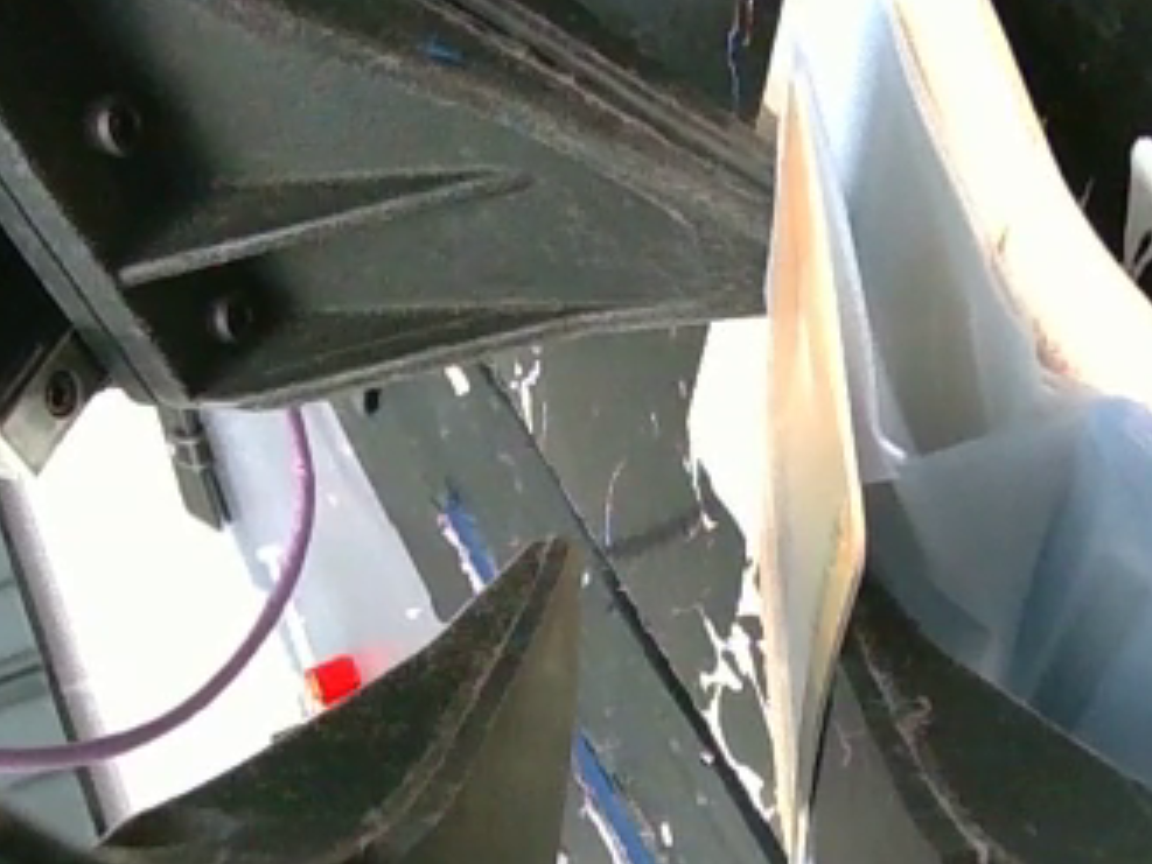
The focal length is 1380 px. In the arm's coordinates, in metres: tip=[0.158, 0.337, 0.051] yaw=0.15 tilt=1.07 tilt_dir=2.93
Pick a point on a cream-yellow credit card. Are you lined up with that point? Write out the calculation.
Cream-yellow credit card: at (817, 522)
Where the gripper would land if lowered vertically: (951, 473)
Error right in the image ≈ 0.014 m, after correcting for the viewing angle (in raw pixels, the point is left of the landing spot)
Error up in the image ≈ 0.013 m, after correcting for the viewing angle (in raw pixels, the point is below the landing spot)
Image right, in the arm's axes = (cos(yaw), sin(yaw)) = (cos(0.15), sin(0.15)) = (0.989, 0.149)
Image up, in the arm's axes = (-sin(yaw), cos(yaw)) = (-0.149, 0.989)
Move = error right × image right + error up × image up = 0.014 × (0.989, 0.149) + 0.013 × (-0.149, 0.989) = (0.012, 0.015) m
New position = tip + move = (0.158, 0.337) + (0.012, 0.015) = (0.170, 0.352) m
Length of the move = √(0.012² + 0.015²) = 0.019 m
Lined up (within 0.02 m)? 0.019 < 0.02, so yes
